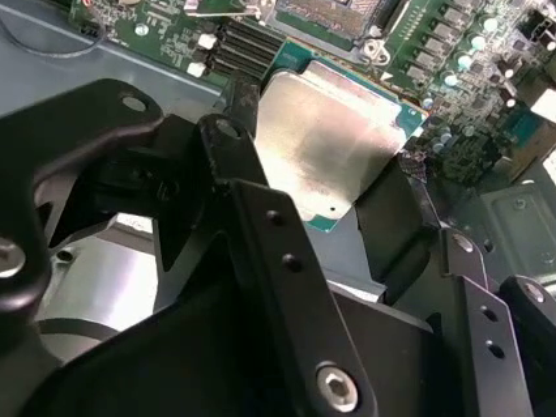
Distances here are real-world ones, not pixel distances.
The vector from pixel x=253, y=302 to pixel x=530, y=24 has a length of 30.4 cm.
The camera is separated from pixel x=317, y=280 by 7.9 cm.
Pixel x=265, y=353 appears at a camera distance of 6.9 cm.
